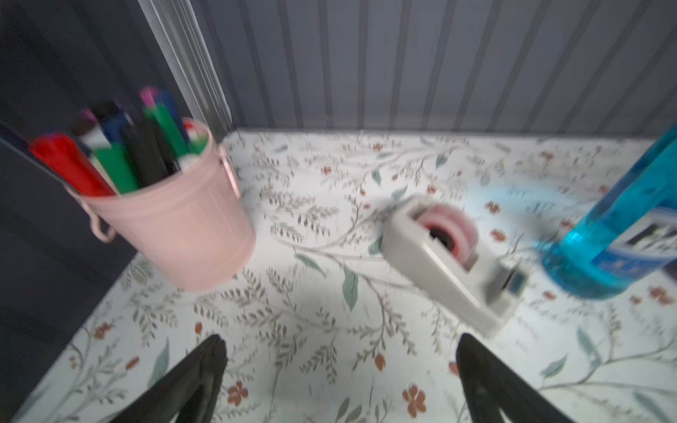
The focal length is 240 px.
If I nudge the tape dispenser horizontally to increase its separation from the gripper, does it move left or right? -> right
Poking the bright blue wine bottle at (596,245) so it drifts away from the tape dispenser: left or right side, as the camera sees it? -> left
